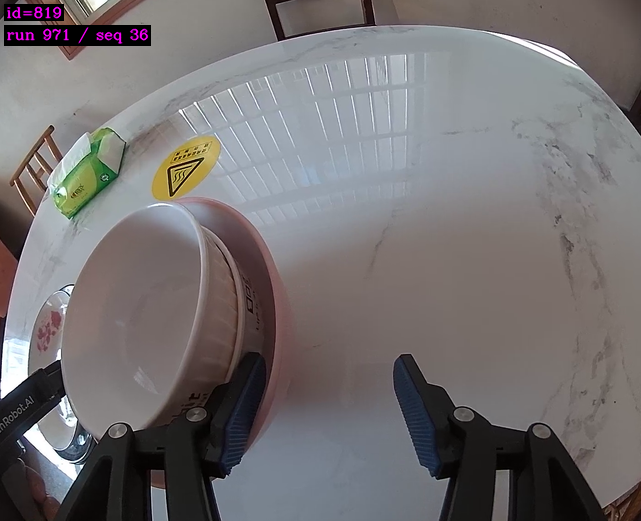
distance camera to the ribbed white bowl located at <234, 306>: 4 in
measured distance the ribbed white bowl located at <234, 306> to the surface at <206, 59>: 46 in
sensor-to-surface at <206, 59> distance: 33 in
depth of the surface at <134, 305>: 5 in
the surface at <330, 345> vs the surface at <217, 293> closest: the surface at <217, 293>
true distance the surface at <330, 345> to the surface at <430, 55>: 16 in
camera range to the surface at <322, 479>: 5 in
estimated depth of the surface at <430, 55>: 12 in
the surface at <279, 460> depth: 6 in
